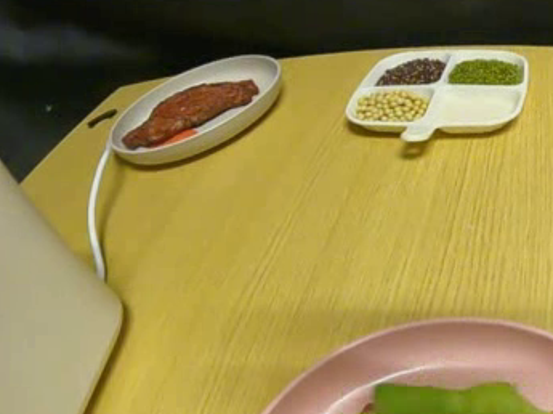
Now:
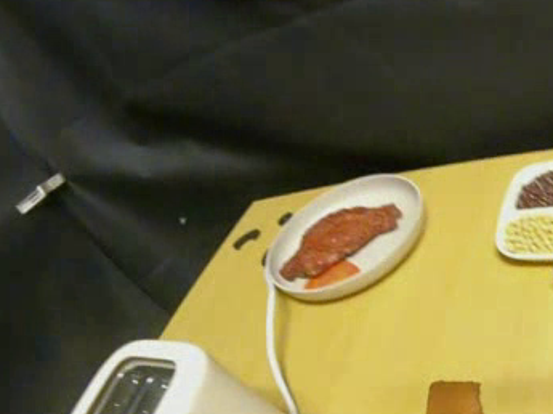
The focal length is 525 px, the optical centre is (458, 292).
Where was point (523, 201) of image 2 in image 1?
[383, 80]
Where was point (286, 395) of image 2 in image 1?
[97, 254]
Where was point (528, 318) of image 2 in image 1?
[364, 182]
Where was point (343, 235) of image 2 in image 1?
[194, 104]
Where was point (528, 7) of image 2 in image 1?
out of view
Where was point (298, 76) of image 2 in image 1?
out of view
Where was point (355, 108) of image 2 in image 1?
out of view
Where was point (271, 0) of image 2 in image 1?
out of view
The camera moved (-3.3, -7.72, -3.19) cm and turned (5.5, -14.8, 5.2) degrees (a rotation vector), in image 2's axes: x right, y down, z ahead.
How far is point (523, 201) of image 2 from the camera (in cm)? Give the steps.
Match in image 1: (383, 80)
Lens distortion: too large to triangulate
Depth: about 52.8 cm
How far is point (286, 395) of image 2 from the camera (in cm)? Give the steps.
Match in image 1: (97, 254)
Lens distortion: too large to triangulate
Depth: about 42.9 cm
